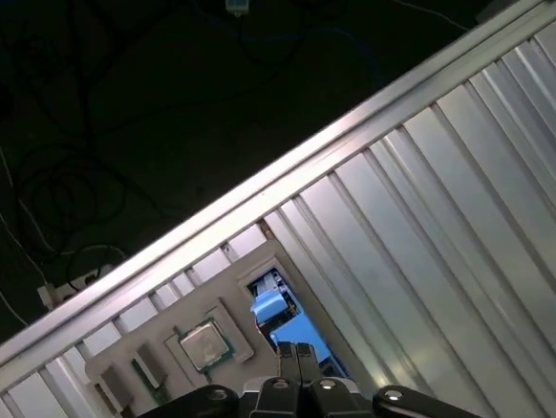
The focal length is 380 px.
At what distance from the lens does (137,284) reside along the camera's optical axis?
344 mm

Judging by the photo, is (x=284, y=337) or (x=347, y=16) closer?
(x=284, y=337)

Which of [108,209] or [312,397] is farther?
[108,209]

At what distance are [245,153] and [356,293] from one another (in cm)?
89.3

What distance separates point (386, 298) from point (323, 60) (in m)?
1.035

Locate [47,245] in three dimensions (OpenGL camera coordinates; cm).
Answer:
(-72.0, -11.3, -115.8)

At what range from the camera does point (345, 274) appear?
1.164ft

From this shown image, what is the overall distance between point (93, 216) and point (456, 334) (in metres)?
1.104

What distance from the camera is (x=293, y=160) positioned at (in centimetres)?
35.4

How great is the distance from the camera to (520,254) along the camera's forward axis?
1.188 ft

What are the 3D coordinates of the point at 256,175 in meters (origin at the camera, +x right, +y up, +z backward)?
(-0.020, 0.031, -0.353)

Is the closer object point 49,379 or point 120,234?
point 49,379

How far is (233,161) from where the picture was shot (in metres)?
1.189

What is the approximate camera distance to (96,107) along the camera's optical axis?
117.5 centimetres

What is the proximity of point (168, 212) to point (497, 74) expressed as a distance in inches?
38.82

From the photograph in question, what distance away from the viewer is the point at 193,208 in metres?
1.176

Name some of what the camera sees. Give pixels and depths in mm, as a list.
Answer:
- disk [270, 308]: 187 mm
- chip [204, 344]: 324 mm

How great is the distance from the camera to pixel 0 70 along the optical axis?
1166 millimetres
